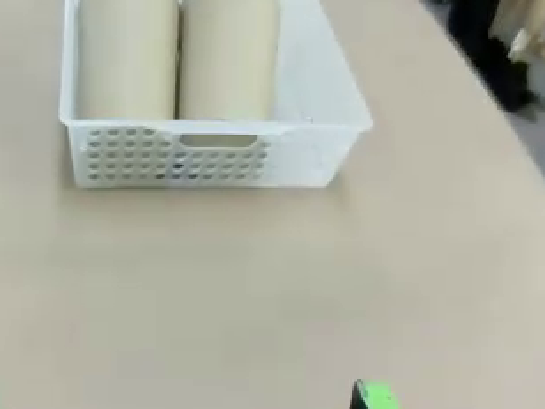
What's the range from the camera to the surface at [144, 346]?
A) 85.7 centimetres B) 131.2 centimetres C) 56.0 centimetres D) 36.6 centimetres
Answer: D
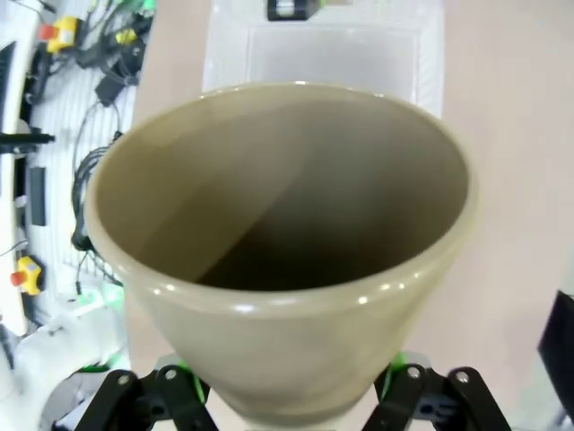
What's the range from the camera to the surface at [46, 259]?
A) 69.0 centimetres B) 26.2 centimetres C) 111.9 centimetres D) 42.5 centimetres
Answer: A
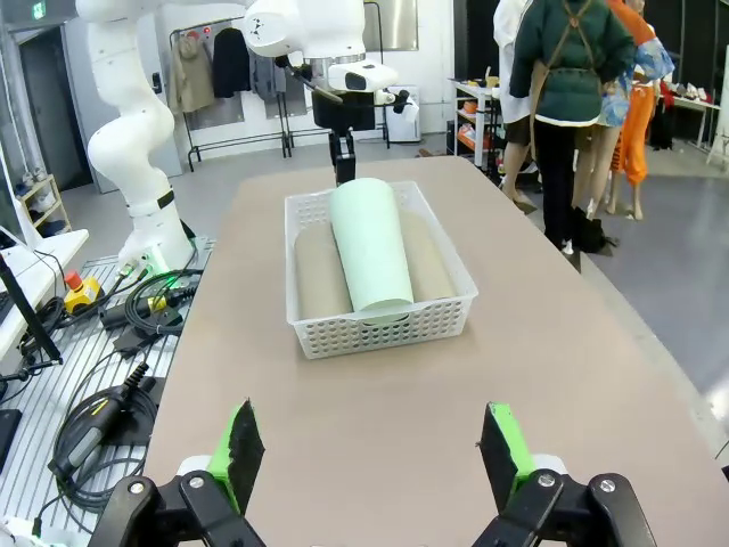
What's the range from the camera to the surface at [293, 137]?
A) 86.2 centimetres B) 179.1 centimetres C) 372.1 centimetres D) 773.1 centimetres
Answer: C
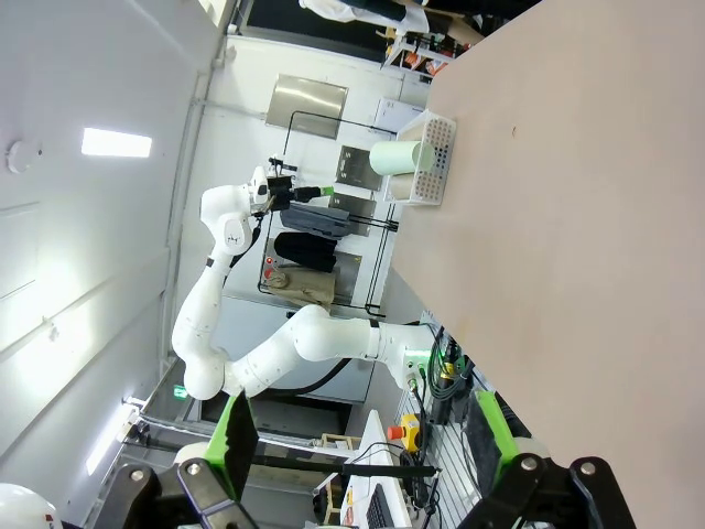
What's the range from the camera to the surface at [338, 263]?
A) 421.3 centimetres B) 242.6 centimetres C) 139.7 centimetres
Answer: A
